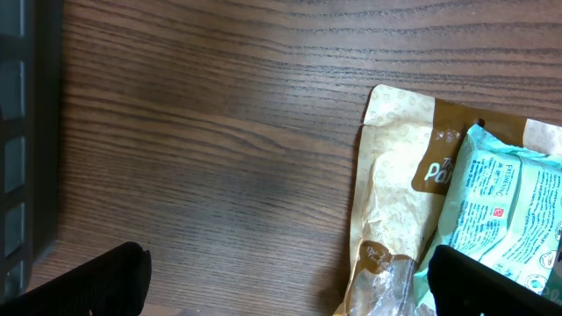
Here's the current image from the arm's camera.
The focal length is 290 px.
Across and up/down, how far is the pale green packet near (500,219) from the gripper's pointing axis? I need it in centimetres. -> 13.6cm right and 3.8cm down
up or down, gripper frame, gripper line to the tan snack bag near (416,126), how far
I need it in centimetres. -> 0.8cm up
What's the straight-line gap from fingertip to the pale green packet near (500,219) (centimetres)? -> 15.8cm
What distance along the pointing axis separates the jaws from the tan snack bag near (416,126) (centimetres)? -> 10.7cm
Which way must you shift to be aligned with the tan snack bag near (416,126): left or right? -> right
